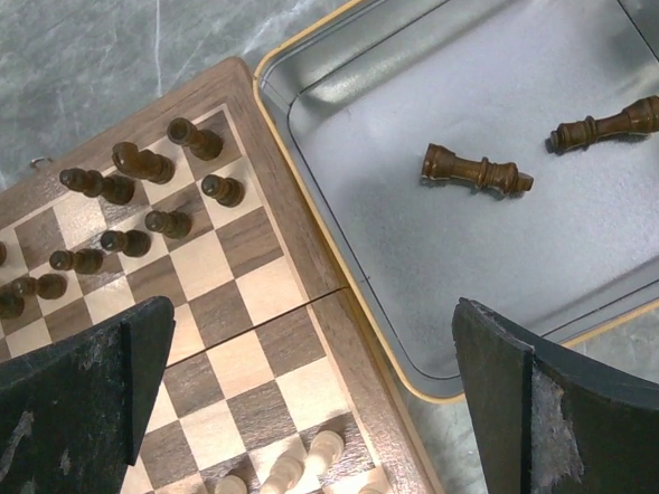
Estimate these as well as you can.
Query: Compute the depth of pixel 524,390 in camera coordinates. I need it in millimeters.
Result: ~93 millimeters.
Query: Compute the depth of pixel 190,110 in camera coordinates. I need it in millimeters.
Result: ~276 millimeters.
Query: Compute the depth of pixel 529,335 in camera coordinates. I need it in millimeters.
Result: ~110 millimeters.
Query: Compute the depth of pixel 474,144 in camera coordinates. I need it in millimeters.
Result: ~261 millimeters.
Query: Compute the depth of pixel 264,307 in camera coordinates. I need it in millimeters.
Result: ~257 millimeters.
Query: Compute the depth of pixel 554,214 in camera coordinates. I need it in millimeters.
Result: ~249 millimeters.
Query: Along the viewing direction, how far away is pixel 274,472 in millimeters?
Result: ~238 millimeters.
